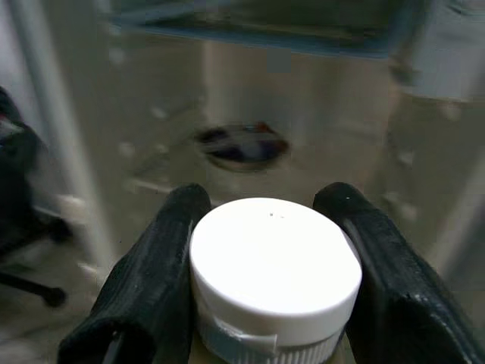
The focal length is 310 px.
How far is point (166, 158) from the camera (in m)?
0.542
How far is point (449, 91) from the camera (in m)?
0.259
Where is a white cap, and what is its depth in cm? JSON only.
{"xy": [276, 268], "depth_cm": 6.2}
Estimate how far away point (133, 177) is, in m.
0.469
